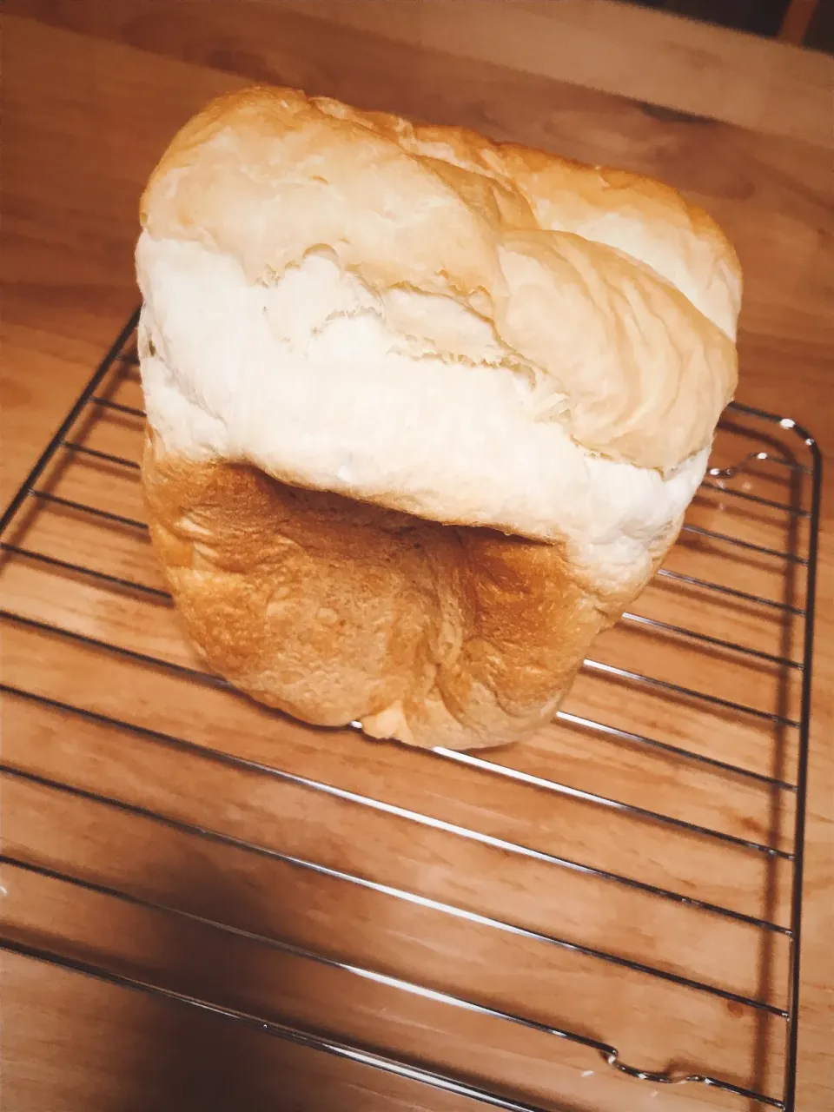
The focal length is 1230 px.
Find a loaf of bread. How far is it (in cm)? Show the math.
Location: (417, 408)
Opposite edges: (373, 115), (466, 746)
Span in the image = sqrt((466 - 373)**2 + (746 - 115)**2) = 638 px
True span ~ 17.0 cm
Distance from the camera = focal length * true span / span in the image = 1230 * 17.0 / 638 = 32.8 cm
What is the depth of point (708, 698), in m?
0.462
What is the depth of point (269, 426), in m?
0.322
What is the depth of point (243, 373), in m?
0.322
